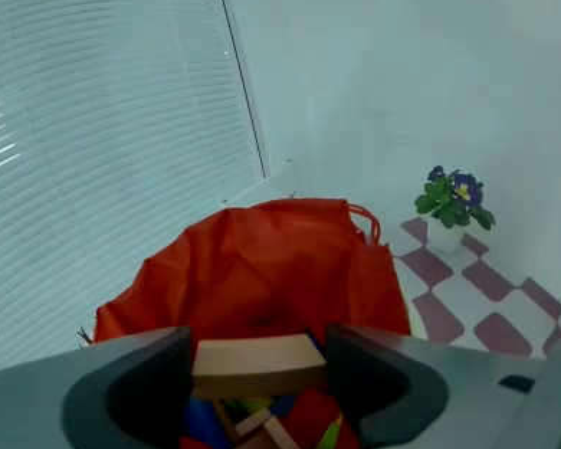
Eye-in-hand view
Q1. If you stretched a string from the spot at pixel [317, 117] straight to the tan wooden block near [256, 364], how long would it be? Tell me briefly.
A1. Estimated: 874 millimeters.

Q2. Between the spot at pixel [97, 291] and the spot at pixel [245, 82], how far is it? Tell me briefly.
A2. ~676 millimeters

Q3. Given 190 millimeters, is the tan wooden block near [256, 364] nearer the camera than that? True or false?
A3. true

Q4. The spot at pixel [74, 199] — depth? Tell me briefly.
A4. It's about 323 millimeters away.

